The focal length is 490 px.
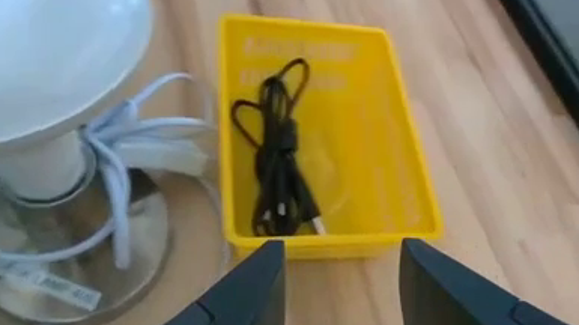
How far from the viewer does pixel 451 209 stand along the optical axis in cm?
32.5

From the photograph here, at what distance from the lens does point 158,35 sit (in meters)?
0.357

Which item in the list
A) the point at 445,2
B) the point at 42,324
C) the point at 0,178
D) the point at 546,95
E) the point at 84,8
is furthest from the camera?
the point at 445,2

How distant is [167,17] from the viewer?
369 millimetres

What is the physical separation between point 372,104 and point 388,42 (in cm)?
4.1

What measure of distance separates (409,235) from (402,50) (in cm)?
20.5

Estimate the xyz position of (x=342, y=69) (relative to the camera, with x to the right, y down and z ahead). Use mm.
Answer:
(36, -63, 334)

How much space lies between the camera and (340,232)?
0.975ft

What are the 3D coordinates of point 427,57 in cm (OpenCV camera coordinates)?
(11.5, -8.6, 40.3)

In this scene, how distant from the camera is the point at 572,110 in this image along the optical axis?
1.307ft

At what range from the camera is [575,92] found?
0.393 metres

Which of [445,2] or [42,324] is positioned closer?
[42,324]

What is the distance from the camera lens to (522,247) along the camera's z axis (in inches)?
12.59

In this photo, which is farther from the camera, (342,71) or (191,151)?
(342,71)

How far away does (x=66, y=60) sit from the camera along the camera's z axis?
0.123 metres

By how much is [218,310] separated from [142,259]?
0.638 feet

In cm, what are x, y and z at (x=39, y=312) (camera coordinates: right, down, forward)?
(-11.6, 7.0, 22.7)

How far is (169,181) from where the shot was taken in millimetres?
294

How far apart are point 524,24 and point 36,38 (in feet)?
1.424

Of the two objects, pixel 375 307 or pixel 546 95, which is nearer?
pixel 375 307

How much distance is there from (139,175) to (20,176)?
10.0 cm

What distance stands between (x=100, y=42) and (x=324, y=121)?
0.749 ft

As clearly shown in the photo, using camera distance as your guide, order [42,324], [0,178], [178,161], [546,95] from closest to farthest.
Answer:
[0,178] < [42,324] < [178,161] < [546,95]
